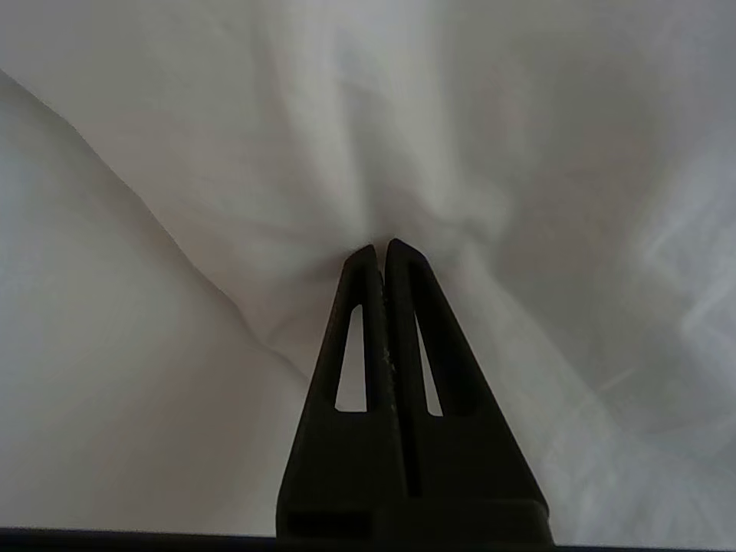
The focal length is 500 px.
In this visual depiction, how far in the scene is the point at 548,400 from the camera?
152 millimetres

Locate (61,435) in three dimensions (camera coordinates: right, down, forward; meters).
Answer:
(-0.066, 0.035, 0.104)

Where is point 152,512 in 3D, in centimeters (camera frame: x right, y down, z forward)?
(-4.9, 5.3, 10.9)

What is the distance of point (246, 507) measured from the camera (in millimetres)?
119

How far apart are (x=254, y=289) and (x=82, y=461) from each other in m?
0.055

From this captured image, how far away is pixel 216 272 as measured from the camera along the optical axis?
0.127 meters

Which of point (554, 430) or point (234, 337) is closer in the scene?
point (234, 337)

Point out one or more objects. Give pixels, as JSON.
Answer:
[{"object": "duvet", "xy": [383, 116]}]

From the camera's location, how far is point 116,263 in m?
0.118

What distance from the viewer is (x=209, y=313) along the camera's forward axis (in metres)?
0.127

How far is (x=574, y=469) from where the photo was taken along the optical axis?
153 mm

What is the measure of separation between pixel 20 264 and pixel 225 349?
5.0 cm

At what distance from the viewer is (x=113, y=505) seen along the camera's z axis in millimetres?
105

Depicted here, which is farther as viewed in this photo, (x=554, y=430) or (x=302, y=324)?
(x=554, y=430)

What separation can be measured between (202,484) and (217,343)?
3.4 centimetres

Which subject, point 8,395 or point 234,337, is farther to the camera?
point 234,337

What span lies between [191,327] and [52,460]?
4.1 centimetres

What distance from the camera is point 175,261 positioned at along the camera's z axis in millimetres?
125
